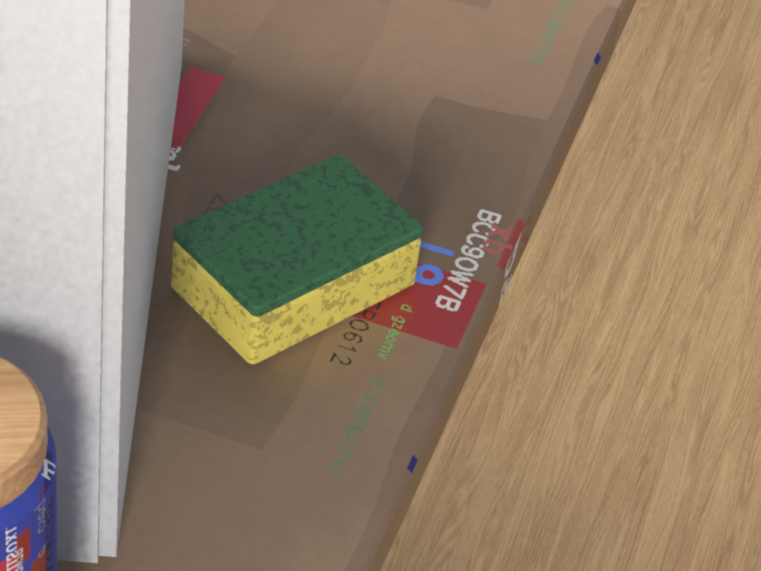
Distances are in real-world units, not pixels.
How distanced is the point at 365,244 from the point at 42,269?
21.5 cm

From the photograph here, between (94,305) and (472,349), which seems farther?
(472,349)

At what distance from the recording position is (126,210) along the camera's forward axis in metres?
0.69

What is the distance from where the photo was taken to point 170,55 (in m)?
0.90

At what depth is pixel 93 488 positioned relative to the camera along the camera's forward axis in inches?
30.17

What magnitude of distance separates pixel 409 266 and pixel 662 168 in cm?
157.7

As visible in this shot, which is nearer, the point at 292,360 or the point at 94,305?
the point at 94,305

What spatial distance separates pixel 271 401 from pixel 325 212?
3.37 inches

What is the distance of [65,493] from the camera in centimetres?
76.9

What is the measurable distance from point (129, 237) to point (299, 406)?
165mm

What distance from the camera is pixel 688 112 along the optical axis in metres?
2.53

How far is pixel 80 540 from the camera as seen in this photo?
0.79 m

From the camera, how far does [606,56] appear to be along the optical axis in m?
1.07

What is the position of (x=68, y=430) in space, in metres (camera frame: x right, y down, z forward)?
(-0.107, 0.050, 0.746)

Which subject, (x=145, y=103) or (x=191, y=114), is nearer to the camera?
(x=145, y=103)

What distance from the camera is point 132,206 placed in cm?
72.0

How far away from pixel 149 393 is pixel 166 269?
7.2 centimetres

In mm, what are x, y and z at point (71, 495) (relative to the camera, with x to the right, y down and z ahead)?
(-109, 74, 769)

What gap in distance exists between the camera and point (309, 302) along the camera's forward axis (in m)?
0.87

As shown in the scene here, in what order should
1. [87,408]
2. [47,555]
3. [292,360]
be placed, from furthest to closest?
[292,360], [87,408], [47,555]

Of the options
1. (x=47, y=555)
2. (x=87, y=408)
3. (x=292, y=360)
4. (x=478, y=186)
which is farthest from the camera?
(x=478, y=186)

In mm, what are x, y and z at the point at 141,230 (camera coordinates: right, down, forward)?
(-86, -20, 787)

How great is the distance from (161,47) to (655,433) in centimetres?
139.6
